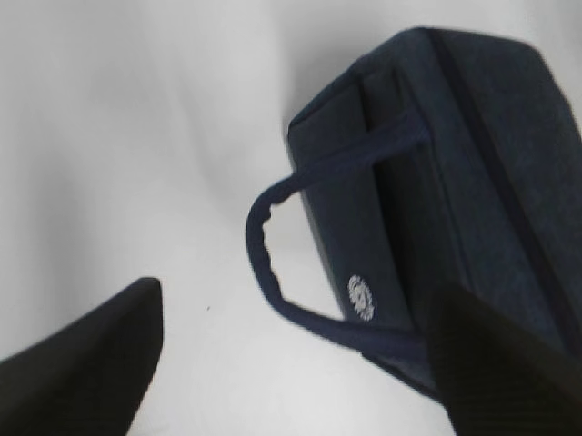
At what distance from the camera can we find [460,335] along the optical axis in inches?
3.95

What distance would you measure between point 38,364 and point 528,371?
0.082 m

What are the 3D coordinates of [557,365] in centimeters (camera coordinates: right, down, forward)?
(4.7, 2.8, 8.0)

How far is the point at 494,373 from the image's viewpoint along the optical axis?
0.087 metres

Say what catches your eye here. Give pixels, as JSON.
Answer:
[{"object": "lunch bag", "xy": [427, 182]}]

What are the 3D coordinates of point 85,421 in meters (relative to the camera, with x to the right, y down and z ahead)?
(-0.035, 0.037, 0.077)

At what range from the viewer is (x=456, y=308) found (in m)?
0.103

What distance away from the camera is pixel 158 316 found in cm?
11.4

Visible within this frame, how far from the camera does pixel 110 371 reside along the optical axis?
0.087 meters

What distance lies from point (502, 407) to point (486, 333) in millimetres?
14

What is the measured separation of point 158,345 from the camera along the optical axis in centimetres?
11.5

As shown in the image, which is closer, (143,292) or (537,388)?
(537,388)

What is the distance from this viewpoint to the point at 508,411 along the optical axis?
8.1 centimetres

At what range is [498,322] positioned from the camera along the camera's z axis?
9.6 centimetres

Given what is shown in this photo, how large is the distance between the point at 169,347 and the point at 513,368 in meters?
0.250
